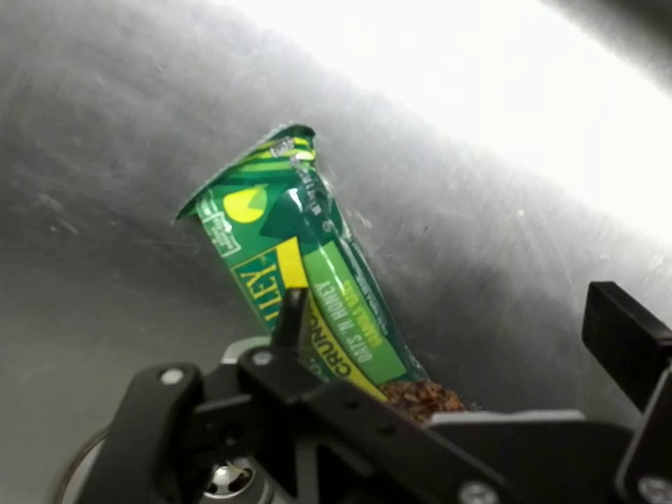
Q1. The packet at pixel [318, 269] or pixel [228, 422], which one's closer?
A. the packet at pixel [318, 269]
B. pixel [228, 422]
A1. B.

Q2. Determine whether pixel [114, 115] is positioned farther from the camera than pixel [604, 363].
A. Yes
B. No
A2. A.

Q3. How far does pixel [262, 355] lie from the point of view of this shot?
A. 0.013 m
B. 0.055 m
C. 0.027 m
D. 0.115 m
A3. D.

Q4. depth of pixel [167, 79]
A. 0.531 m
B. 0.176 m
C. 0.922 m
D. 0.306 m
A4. B.

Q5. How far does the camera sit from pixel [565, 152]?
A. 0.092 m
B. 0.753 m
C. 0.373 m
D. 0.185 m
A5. D.

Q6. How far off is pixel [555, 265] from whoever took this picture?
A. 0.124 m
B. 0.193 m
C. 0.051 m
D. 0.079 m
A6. B.

